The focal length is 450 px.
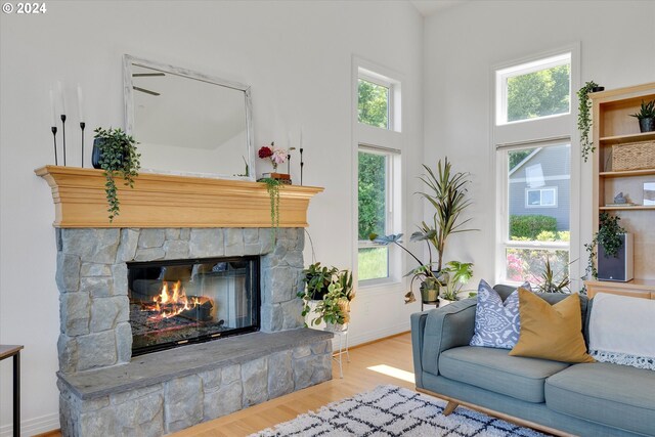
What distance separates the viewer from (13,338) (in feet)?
8.48

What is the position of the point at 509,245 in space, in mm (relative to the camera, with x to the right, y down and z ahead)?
(1959, 287, 4859)

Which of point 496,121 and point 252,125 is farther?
point 496,121

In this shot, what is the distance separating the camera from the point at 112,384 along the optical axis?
248 centimetres

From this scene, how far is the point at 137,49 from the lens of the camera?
120 inches

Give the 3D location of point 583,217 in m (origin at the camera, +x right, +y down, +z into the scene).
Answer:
(2.40, -0.01, 4.21)

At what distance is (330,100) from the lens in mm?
4297

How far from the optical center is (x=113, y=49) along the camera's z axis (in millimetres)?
2939

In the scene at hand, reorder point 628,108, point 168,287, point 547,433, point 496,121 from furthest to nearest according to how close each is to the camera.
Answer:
1. point 496,121
2. point 628,108
3. point 168,287
4. point 547,433

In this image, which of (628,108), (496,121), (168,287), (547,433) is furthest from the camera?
(496,121)

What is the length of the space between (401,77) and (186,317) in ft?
11.4

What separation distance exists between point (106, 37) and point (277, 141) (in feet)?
4.83

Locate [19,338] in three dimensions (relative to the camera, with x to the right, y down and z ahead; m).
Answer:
(-1.77, 0.69, 2.60)

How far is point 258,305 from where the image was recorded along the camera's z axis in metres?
3.73

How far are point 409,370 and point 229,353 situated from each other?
5.26ft

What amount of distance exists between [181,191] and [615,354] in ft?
9.37

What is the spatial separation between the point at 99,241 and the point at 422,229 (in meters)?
3.49

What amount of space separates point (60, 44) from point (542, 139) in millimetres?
4188

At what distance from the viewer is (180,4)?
10.7 ft

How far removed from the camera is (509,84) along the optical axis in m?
4.92

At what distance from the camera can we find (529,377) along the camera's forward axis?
2416 mm

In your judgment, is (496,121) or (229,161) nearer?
(229,161)
